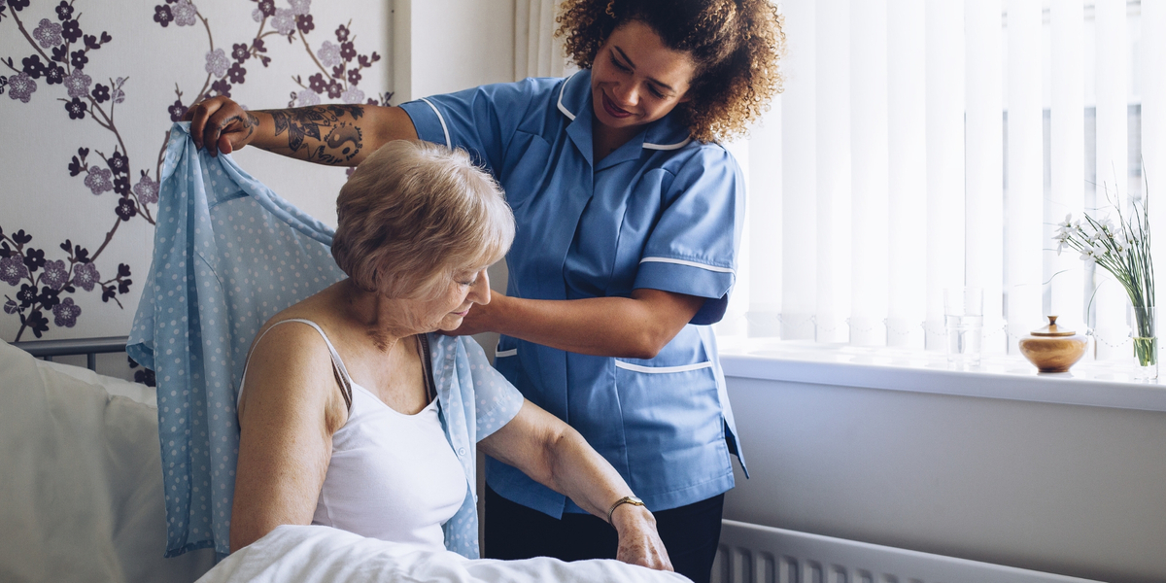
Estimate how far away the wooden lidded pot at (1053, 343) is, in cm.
165.4
